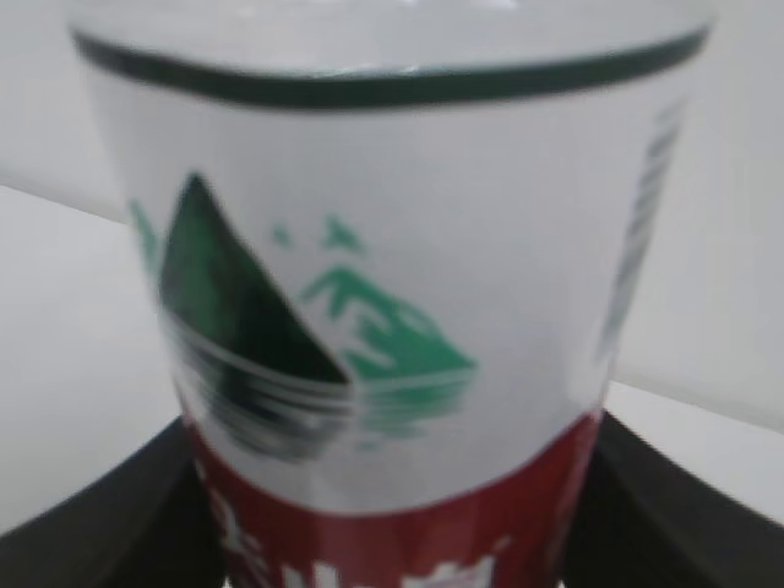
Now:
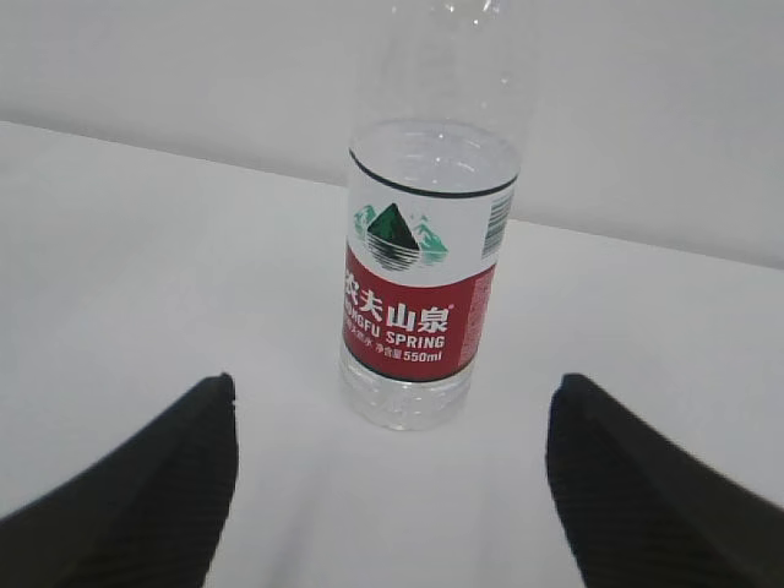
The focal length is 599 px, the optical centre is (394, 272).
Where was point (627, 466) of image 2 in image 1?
on the gripper
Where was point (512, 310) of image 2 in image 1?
hidden
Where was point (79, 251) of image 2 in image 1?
[137, 386]
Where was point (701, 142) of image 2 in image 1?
out of view
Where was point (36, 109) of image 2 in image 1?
[115, 202]
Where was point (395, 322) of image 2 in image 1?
out of view
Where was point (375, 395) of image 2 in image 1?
out of view
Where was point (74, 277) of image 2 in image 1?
[128, 420]
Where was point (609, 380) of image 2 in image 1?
out of view
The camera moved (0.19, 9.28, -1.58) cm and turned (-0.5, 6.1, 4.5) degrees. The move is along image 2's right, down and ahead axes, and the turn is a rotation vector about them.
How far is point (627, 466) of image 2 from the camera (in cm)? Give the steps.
In image 1: it moves with the camera, so can't triangulate
Estimated depth ~ 8.8 cm
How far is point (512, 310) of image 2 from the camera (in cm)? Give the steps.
In image 1: hidden, so can't triangulate
Estimated depth ~ 35.6 cm
